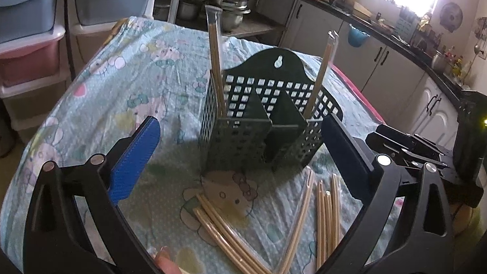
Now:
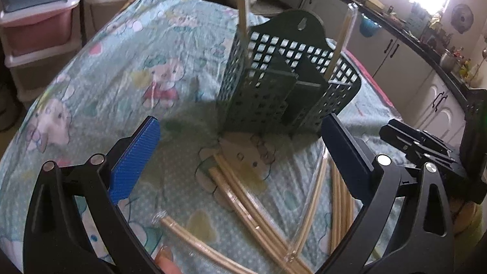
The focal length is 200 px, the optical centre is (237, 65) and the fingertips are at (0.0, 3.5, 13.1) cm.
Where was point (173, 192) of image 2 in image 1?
[160, 231]
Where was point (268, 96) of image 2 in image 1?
[245, 140]
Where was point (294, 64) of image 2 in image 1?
[273, 101]
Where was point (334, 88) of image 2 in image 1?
[313, 125]
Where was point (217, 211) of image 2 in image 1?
[202, 247]
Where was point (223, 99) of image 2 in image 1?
[203, 141]
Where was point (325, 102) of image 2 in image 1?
[306, 137]
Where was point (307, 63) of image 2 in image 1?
[286, 98]
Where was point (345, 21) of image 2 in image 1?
[326, 49]
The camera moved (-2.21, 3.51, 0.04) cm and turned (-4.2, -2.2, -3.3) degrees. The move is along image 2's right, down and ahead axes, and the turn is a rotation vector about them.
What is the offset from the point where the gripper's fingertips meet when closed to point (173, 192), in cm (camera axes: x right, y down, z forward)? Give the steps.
Same point in image 1: (160, 231)
Lens distortion: too large to triangulate
Estimated depth ≈ 16.0 cm
Right of the camera ≈ -6.3 cm
Down from the camera ≈ 12.6 cm
Offset = (right, down, depth) − fingertips = (-6.3, 12.6, 16.0) − (0.0, 3.5, 13.1) = (-6.3, 9.1, 2.9) cm
Would closing now pinch that exact spot? no
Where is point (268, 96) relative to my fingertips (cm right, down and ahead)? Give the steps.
Same point in image 1: (245, 140)
Lens distortion: too large to triangulate
Estimated depth ≈ 21.8 cm
Right of the camera ≈ 3.5 cm
Down from the camera ≈ 3.5 cm
Offset = (right, down, depth) − fingertips = (3.5, 3.5, 21.8) − (0.0, 3.5, 13.1) = (3.5, 0.0, 8.7) cm
Would closing now pinch that exact spot? no
